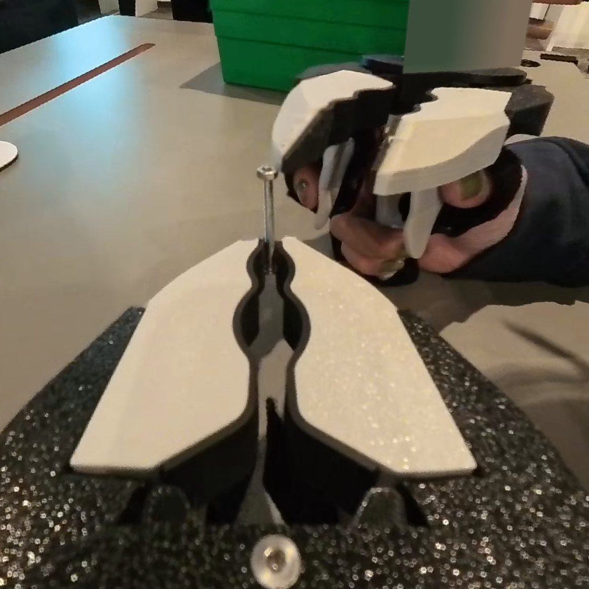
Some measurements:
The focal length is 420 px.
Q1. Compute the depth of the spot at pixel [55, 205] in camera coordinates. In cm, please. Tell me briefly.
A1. Approximately 29.0 centimetres.

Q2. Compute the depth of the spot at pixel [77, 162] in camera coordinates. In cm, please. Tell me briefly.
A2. Approximately 33.7 centimetres.

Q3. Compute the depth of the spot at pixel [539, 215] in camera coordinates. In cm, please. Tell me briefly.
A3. Approximately 22.7 centimetres.

